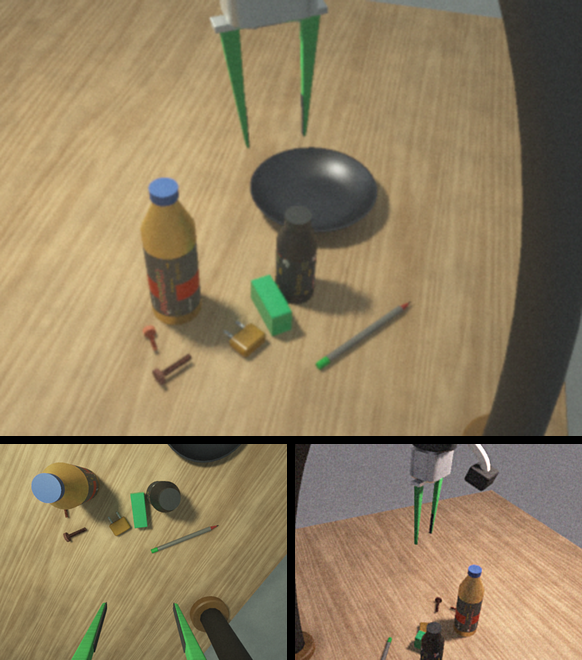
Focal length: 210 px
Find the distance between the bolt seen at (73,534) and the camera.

0.411 m

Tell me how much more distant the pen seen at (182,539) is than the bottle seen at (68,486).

0.191 m

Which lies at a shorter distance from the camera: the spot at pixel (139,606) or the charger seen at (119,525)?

the charger seen at (119,525)

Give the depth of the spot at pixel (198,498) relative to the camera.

0.415 m

